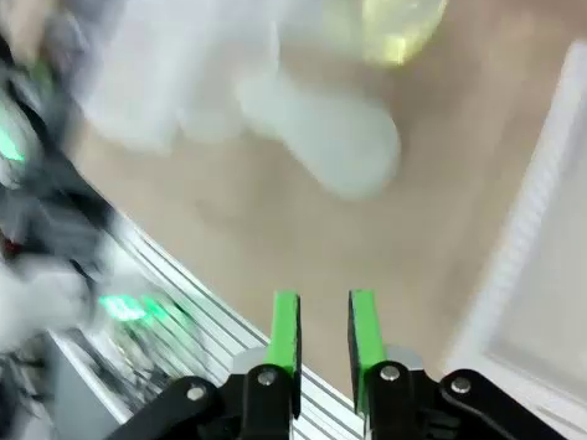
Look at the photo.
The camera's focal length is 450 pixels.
- Who is nearer to the camera, the spot at pixel (71, 315) or the flask @ (328, 130)? Use a full sentence.
- Between the spot at pixel (71, 315) and the flask @ (328, 130), the lens is nearest to the flask @ (328, 130).
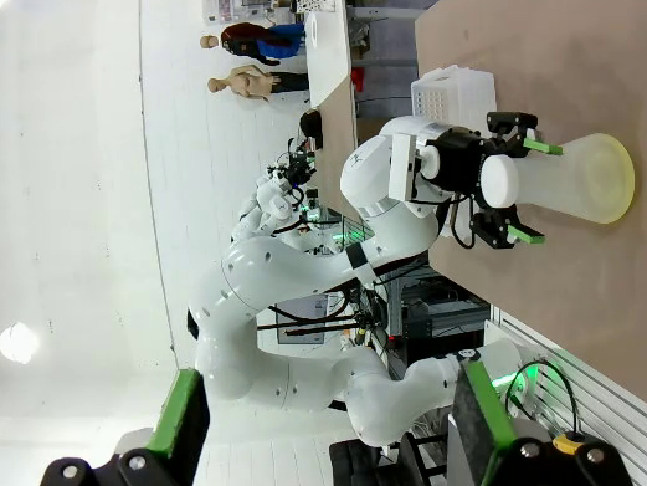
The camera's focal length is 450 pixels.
- Who is nearer to the camera, the spot at pixel (4, 323) or the flask @ (589, 179)? Use a full sentence.
- Between the spot at pixel (4, 323) and the flask @ (589, 179), the lens is nearest to the flask @ (589, 179).
